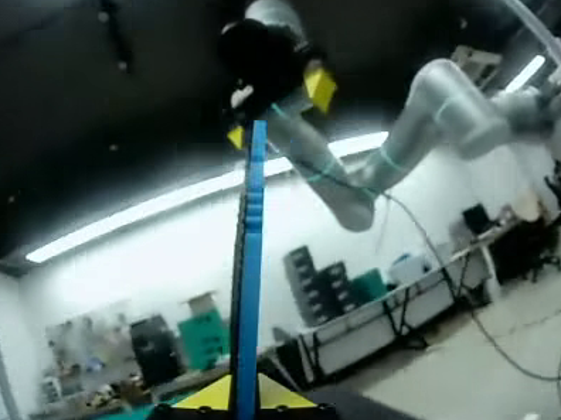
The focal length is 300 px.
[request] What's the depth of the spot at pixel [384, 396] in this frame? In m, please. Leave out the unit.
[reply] 2.02
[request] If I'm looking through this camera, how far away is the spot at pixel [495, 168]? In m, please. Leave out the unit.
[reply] 3.79
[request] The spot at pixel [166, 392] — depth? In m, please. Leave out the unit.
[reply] 2.17
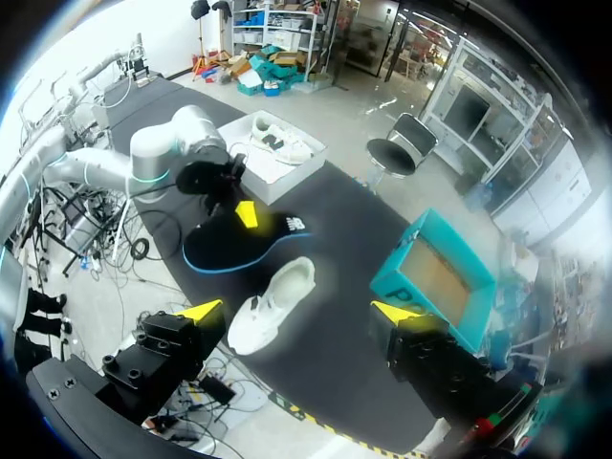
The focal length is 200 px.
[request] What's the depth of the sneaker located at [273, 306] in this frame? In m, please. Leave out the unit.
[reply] 0.36
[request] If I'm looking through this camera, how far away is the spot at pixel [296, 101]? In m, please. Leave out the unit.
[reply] 2.49
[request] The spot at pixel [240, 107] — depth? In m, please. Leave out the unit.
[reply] 2.34
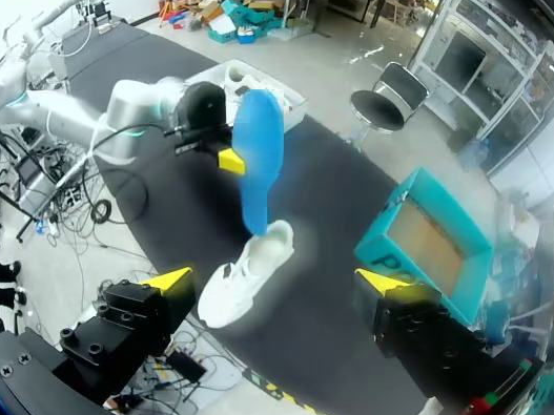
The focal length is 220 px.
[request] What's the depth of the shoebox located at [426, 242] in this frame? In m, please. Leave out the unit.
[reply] 0.59
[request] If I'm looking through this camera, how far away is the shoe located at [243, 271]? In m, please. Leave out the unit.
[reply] 0.38
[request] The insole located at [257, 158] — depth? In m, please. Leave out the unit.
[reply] 0.25
